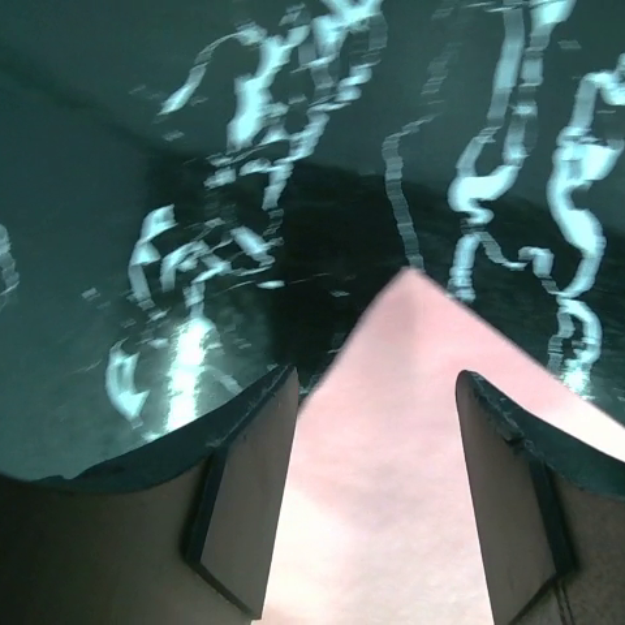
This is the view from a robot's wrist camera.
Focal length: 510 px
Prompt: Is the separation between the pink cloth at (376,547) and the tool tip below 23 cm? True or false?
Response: True

